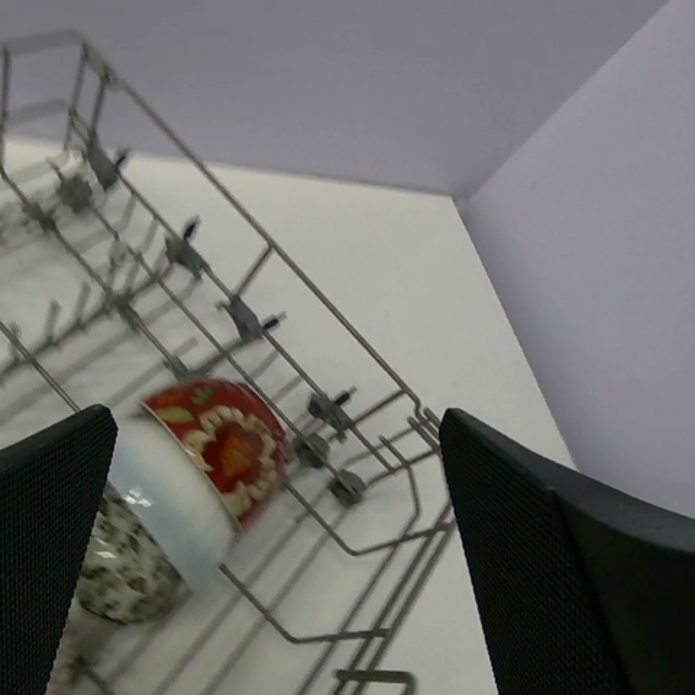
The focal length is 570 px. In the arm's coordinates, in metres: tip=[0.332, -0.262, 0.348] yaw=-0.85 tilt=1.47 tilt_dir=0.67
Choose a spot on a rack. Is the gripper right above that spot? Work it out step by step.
Rack: at (83, 278)
Spot straight below the gripper: (95, 592)
Gap right in the picture ~ -0.058 m
Gap up in the picture ~ 0.258 m
Picture right, in the arm's axes = (cos(yaw), sin(yaw)) = (cos(-0.85), sin(-0.85)) = (0.660, -0.751)
Picture up, in the arm's axes = (-sin(yaw), cos(yaw)) = (0.751, 0.660)
Move = gap right * picture right + gap up * picture up = -0.058 * (0.660, -0.751) + 0.258 * (0.751, 0.660) = (0.155, 0.214) m
Goal = tip + move = (0.332, -0.262) + (0.155, 0.214) = (0.487, -0.048) m
Length of the move = sqrt(0.155**2 + 0.214**2) = 0.264 m
Lined up (within 0.02 m)? 0.264 >= 0.02, so no
